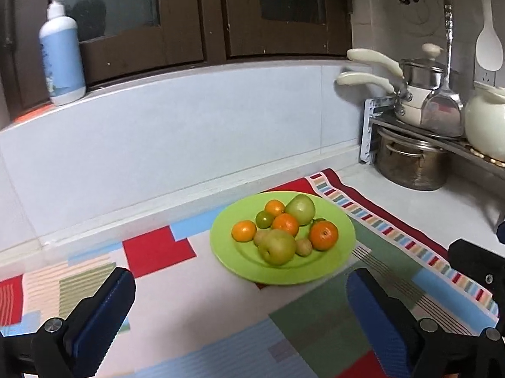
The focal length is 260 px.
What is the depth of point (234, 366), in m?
0.23
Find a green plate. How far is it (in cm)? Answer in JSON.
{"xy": [242, 259], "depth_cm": 35.7}
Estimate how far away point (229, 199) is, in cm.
48.2
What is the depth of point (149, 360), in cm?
23.9
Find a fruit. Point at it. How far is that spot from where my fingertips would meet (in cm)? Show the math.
Where the fingertips would meet: at (240, 263), depth ≈ 13.1 cm
Fruit: at (278, 246), depth ≈ 33.0 cm
Forward = object depth − fingertip depth = 33.0 − 13.1 = 19.9 cm
Right of the fingertips ≈ 4.8 cm
Down from the fingertips ≈ 3.0 cm
Total distance = √(forward² + right² + down²) = √(19.9² + 4.8² + 3.0²) = 20.7 cm
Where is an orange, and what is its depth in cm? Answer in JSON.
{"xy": [323, 234], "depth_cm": 35.0}
